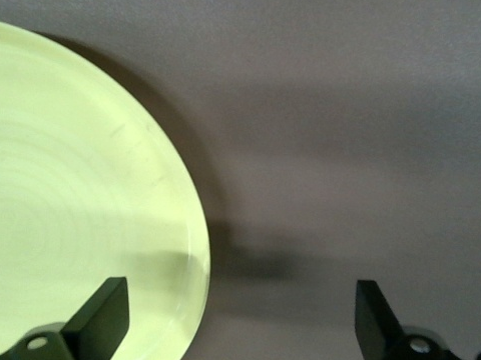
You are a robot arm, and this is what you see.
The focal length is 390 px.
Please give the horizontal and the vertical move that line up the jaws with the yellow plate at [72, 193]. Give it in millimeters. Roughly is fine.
left by 72; up by 41
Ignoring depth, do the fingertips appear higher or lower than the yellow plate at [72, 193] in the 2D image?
lower
